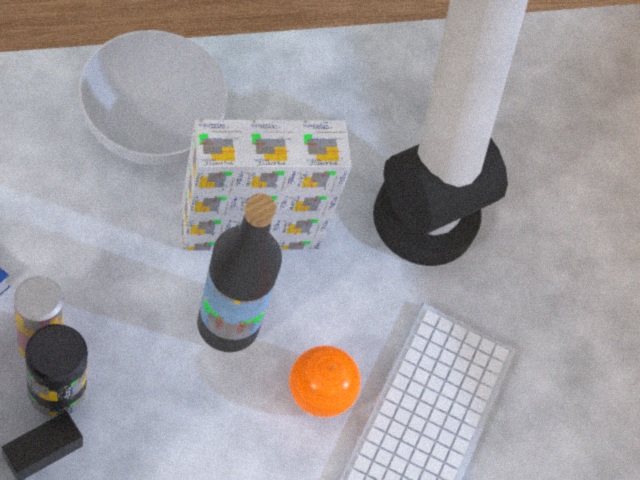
distance camera the box at (42,446)
about 1.48m
Compute the norm of the vector from the bowl at (150,95) to the box at (42,446).
about 0.50m
I want to know how far the bowl at (150,95) is from the camera.
about 1.74m
Which sits further from the lens, the spot at (477,211) or the spot at (44,398)?
the spot at (477,211)
Is the bottle at (240,279) less than 0.7m out from the lens? True or false?
false
For my depth test, please say which of the spot at (430,27) and the can at (36,307) is the farther object.
the spot at (430,27)
How far back from the lens is the spot at (81,405)?
about 1.54m
